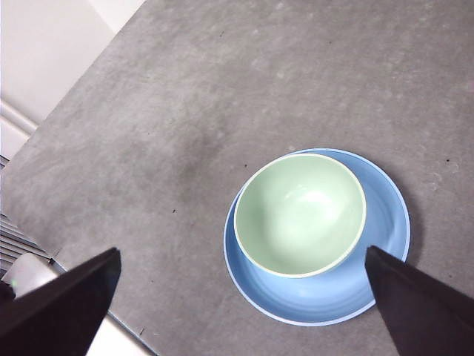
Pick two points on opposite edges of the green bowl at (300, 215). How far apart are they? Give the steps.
Physical size ≈ 13.4 cm
Edge pixels: (235, 215), (365, 215)
Apparent size = 365 − 235 = 130 px
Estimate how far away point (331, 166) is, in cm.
35.5
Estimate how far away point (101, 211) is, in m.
0.534
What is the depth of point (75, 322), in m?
0.096
